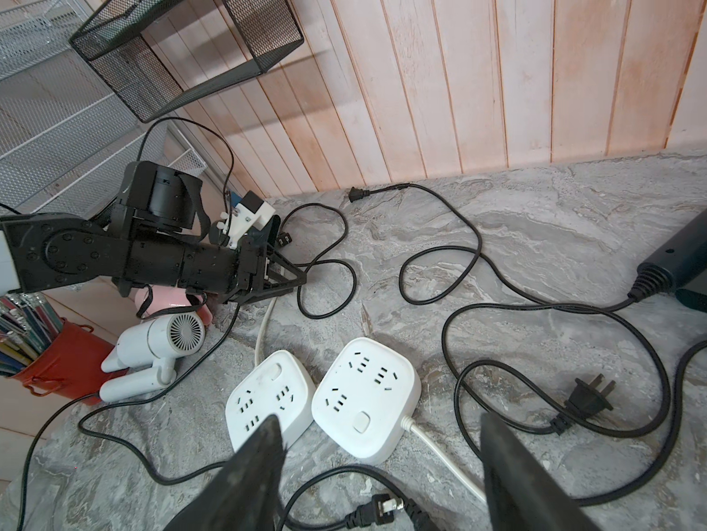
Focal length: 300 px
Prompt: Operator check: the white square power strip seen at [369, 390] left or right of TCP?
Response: Left

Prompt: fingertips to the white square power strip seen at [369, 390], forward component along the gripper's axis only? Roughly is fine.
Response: About 6 inches

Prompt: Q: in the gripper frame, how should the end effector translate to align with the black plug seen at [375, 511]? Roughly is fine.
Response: 0 inches to the left / 8 inches down

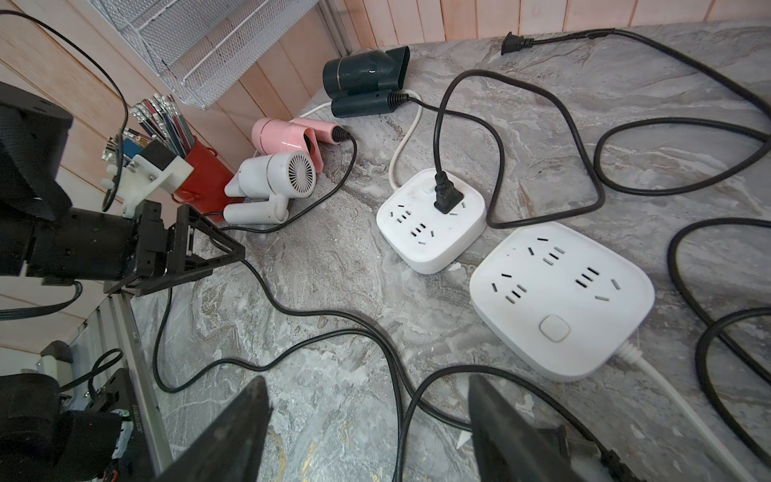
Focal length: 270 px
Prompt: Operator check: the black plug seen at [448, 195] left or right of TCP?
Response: Right

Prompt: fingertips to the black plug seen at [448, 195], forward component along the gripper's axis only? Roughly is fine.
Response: About 8 inches

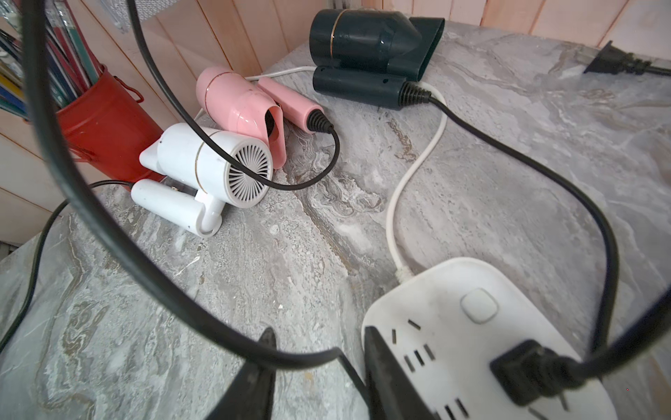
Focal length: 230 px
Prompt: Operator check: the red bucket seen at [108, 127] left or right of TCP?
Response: Left

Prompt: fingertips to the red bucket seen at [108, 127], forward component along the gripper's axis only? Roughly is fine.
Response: About 8 inches

